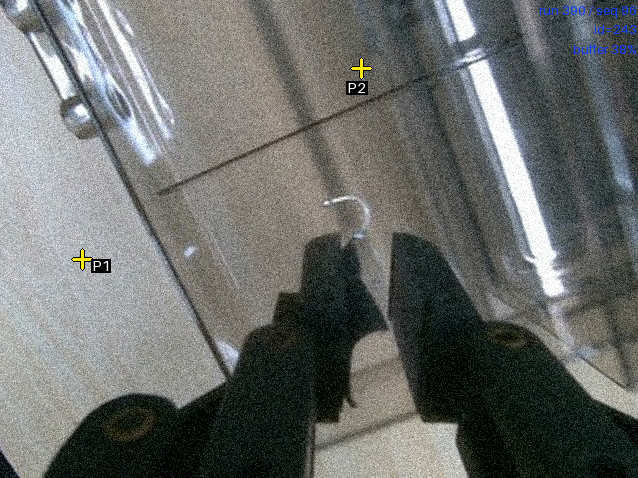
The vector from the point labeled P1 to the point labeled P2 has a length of 14.5 cm.
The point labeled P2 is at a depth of 17.8 cm.
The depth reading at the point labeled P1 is 19.0 cm.
